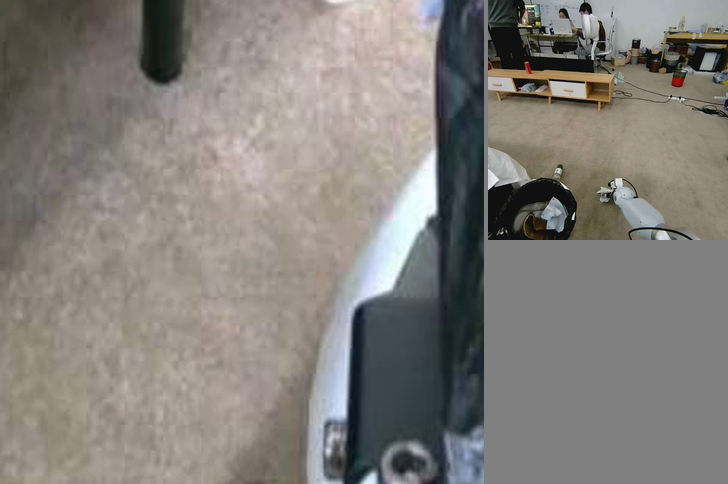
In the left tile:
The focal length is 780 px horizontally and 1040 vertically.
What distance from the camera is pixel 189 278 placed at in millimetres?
493

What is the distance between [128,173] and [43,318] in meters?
0.087

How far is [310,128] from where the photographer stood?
544mm

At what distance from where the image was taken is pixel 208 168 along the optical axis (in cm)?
52.3

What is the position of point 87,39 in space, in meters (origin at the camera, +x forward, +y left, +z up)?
(0.541, 0.098, 0.099)

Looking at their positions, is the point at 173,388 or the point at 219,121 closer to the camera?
the point at 173,388

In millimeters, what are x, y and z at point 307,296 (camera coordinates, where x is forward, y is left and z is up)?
(500, -43, -26)

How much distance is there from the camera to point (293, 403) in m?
0.474

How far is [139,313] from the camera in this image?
18.89 inches

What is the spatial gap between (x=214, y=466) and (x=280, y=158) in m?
0.164

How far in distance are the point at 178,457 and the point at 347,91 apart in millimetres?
230

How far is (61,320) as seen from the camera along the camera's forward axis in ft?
1.544

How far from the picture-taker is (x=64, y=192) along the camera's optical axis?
1.639 ft

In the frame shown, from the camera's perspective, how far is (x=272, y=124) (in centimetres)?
54.1

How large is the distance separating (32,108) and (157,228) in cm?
9.5

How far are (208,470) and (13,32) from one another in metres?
0.245

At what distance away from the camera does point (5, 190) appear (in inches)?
19.47

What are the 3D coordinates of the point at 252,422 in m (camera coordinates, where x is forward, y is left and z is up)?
(0.467, -0.008, -0.080)

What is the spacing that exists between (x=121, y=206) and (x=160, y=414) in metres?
0.103
